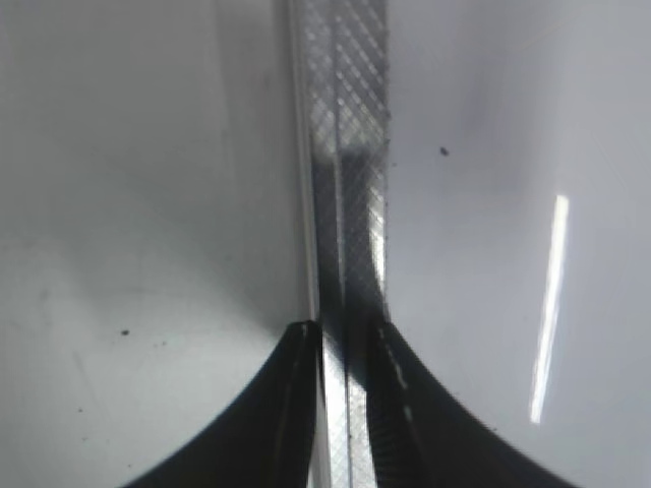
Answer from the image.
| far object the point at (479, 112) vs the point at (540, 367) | the point at (540, 367) |
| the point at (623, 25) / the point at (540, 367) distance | 0.092 m |
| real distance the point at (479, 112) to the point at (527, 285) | 0.051 m |
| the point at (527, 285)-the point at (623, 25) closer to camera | the point at (623, 25) |
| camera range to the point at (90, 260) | 0.114 m |
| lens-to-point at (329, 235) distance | 0.106 m |
